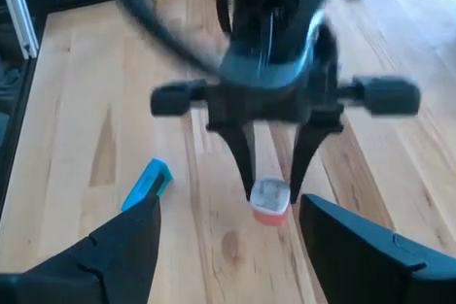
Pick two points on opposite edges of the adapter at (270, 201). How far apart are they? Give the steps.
Real size ~ 3.0 cm
Endpoints: (250, 201), (289, 201)
Apparent size = 289 - 250 = 39 px
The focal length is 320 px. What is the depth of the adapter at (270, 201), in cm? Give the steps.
Distance = focal length * real size / apparent size = 320 * 3.0 / 39 = 24.6 cm
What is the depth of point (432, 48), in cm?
39.1
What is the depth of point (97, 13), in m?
0.527
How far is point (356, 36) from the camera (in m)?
0.419
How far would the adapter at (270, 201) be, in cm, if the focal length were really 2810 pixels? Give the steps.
Distance = focal length * real size / apparent size = 2810 * 3.0 / 39 = 216.2 cm
